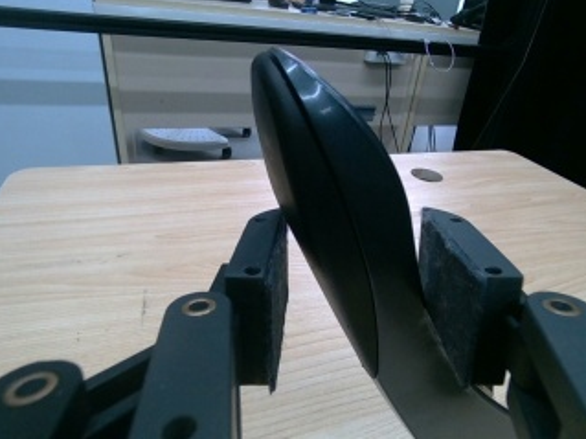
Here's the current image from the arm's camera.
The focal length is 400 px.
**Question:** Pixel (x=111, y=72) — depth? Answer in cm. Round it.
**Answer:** About 131 cm

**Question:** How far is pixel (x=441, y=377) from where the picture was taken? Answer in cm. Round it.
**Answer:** About 9 cm

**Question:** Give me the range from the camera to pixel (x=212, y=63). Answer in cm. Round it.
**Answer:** About 142 cm

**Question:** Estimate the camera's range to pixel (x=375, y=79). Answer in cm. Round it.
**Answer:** About 160 cm

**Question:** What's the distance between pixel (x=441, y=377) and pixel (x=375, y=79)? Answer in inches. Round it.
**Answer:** About 65 in

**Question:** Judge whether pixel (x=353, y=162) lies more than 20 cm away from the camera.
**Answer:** No

